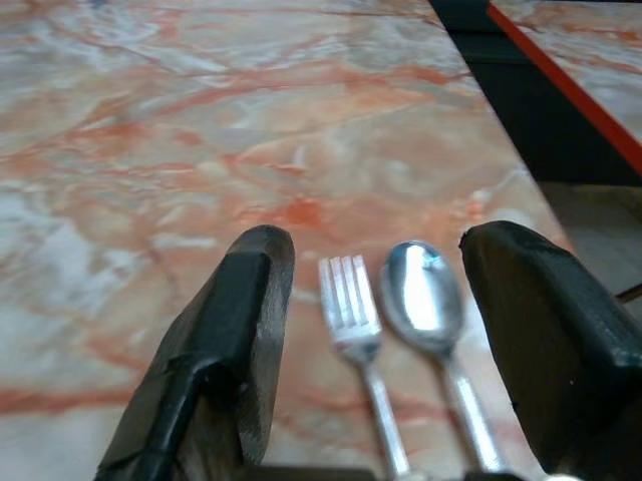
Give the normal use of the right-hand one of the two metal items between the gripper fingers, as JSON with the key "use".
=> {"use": "scooping, stirring and eating food"}
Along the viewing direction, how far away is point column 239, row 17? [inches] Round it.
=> I'd estimate 20 inches.
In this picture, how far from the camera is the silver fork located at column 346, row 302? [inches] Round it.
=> I'd say 8 inches.
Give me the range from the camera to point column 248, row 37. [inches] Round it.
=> About 18 inches from the camera.
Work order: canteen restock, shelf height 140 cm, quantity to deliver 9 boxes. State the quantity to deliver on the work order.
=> 9 boxes
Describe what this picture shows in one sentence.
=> A metal fork and spoon lie side by side on an orange and white marbled tabletop, between two black gripper fingers.
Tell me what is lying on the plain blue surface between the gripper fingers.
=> It's orange and white marbled, not plain blue; a fork and a spoon.
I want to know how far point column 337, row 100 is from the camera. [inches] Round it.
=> About 14 inches.
